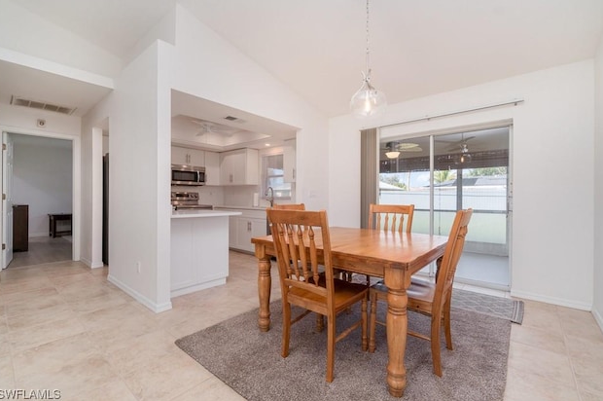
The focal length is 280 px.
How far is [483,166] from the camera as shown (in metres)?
3.50

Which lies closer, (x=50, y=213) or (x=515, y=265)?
(x=515, y=265)

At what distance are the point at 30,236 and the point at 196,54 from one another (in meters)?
7.41

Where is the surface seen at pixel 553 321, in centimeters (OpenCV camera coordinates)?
(223, 107, 247)

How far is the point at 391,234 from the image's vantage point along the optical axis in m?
2.62

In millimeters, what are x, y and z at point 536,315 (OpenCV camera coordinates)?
(2181, 1070, 2598)

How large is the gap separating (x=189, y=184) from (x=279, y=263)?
4.33 meters

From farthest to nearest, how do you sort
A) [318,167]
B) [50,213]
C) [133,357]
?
[50,213] > [318,167] > [133,357]

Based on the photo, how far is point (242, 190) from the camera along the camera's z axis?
6150 mm

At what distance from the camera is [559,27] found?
2.44m

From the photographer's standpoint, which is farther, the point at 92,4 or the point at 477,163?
the point at 477,163

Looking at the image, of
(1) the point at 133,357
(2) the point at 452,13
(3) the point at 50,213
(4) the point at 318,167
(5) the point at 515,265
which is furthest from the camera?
(3) the point at 50,213

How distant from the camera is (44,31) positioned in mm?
3085

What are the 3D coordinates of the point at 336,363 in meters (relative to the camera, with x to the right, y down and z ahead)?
(0.23, 1.06, 1.84)

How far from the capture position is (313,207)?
4475mm

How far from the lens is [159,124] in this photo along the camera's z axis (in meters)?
2.65

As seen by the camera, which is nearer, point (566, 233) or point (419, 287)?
point (419, 287)

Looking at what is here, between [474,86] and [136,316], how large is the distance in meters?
4.41

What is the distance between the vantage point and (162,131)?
267 cm

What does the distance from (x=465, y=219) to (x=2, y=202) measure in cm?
581

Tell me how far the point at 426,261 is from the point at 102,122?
438 centimetres

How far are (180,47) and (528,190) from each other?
3945 millimetres

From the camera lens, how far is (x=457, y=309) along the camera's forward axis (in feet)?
8.92
